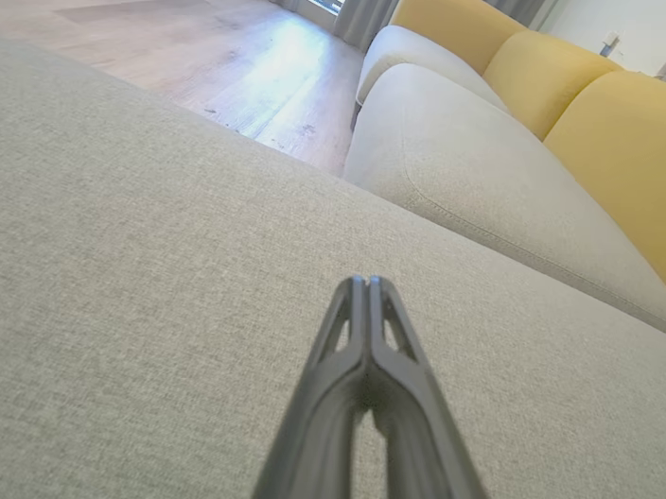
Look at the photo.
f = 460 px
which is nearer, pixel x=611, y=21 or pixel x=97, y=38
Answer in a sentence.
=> Pixel x=97, y=38 is the nearer one.
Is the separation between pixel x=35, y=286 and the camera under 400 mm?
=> yes
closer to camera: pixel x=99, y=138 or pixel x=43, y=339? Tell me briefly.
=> Going with pixel x=43, y=339.
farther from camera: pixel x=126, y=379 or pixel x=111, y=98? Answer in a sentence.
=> Pixel x=111, y=98 lies farther out.
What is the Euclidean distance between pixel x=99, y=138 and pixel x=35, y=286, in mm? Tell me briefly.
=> About 142 mm.
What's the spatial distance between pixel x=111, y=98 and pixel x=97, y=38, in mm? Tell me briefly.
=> 1300 mm
